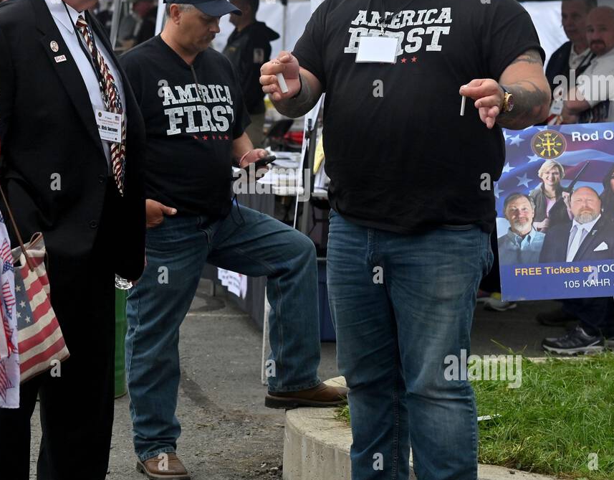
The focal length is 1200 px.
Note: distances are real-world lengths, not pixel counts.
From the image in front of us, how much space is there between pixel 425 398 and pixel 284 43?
12569 millimetres

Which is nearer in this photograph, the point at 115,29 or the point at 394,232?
the point at 394,232

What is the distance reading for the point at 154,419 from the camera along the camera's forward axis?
15.9ft

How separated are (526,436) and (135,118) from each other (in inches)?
72.1

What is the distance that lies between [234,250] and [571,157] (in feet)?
4.94

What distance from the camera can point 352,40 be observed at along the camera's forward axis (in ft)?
11.9

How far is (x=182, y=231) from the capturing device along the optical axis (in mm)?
4921

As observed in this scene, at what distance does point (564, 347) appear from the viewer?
7073 mm

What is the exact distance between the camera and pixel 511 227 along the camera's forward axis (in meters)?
5.08

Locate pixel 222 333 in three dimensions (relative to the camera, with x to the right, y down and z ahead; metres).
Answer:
(-0.53, 0.59, 7.59)

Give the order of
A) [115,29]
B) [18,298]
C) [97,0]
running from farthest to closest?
[115,29]
[97,0]
[18,298]

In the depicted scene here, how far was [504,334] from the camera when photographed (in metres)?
7.66

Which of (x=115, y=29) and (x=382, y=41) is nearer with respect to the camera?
(x=382, y=41)

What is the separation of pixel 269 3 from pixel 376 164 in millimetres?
13005

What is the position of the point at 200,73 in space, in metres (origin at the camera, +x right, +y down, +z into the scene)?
(-0.45, -0.70, 5.05)

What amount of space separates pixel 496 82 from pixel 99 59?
1.22 metres

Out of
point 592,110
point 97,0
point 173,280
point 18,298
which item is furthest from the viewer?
point 592,110

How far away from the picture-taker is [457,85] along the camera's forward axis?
3467 millimetres

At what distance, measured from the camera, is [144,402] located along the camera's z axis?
480 cm

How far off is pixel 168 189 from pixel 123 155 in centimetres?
121

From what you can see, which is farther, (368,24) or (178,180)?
(178,180)

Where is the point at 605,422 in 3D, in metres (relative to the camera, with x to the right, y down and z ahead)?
(1.12, 0.68, 4.55)

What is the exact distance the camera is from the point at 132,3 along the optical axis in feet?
63.5
